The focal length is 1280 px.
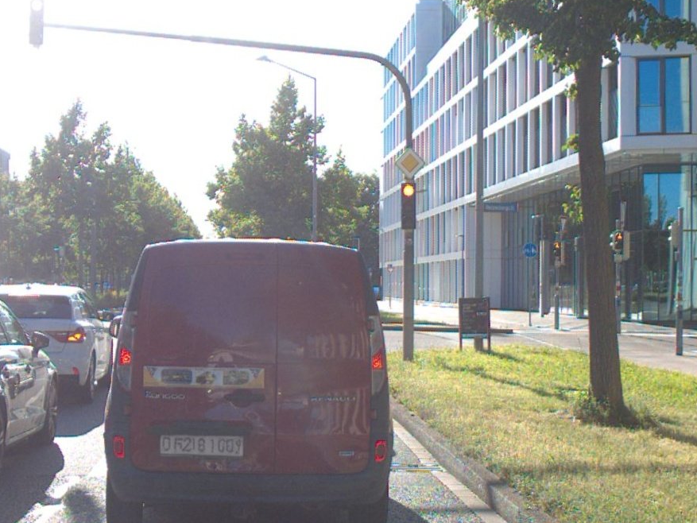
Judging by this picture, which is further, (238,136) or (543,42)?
(238,136)

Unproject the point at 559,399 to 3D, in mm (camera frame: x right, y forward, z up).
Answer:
(2667, 16361, -1660)

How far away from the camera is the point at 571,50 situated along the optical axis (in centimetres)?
1446

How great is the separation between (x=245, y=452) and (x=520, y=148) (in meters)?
62.5

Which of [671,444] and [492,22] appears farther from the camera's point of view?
[492,22]

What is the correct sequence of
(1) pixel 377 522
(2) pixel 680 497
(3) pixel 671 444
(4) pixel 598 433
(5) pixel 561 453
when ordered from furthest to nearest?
(4) pixel 598 433 → (3) pixel 671 444 → (5) pixel 561 453 → (2) pixel 680 497 → (1) pixel 377 522

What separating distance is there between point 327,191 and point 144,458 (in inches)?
2344

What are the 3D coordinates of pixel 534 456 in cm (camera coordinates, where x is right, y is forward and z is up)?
(150, 1048, -151)

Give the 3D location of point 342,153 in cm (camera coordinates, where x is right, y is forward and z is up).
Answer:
(-36, 7011, 559)

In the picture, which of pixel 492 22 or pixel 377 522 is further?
pixel 492 22

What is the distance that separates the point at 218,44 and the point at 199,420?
16.8 meters

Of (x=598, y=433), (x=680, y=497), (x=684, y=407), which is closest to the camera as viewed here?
(x=680, y=497)

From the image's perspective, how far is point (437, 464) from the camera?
1162cm

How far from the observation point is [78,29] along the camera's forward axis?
23255 mm

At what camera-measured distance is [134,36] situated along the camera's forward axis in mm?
23387

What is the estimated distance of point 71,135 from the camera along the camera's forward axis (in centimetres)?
6821

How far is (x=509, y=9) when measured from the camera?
1439 cm

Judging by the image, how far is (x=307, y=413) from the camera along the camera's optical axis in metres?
7.44

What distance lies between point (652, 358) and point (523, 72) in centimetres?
4042

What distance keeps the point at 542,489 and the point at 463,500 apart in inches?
32.3

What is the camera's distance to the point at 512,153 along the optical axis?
71388 millimetres

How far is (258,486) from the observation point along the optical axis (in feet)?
23.7

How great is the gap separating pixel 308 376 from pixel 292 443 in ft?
1.25
